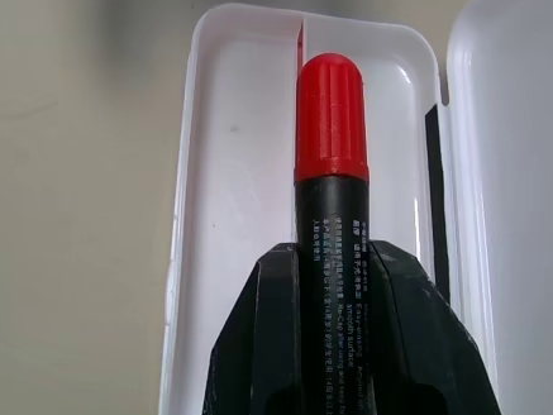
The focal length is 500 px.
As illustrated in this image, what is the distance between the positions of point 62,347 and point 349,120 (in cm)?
10.8

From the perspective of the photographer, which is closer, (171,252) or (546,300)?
(546,300)

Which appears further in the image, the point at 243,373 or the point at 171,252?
the point at 171,252

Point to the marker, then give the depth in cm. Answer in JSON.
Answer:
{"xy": [332, 199], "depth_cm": 11.3}

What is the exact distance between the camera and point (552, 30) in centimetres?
13.2

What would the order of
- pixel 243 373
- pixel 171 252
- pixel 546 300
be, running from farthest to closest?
pixel 171 252
pixel 546 300
pixel 243 373

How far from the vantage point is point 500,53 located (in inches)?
5.92

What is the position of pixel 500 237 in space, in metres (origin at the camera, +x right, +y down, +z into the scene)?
(0.066, 0.009, 0.144)

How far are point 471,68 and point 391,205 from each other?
2.03 inches

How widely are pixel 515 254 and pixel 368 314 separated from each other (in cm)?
5.7

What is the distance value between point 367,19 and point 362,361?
14.0 centimetres

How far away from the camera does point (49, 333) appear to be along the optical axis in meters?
0.151

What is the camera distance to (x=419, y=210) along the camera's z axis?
0.551ft

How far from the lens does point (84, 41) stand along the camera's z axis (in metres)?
0.181

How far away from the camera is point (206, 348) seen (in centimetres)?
15.0

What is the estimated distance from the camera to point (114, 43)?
7.16 inches

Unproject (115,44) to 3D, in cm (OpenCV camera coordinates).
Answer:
(-5.7, -5.8, 18.2)

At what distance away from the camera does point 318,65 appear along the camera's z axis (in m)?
0.127
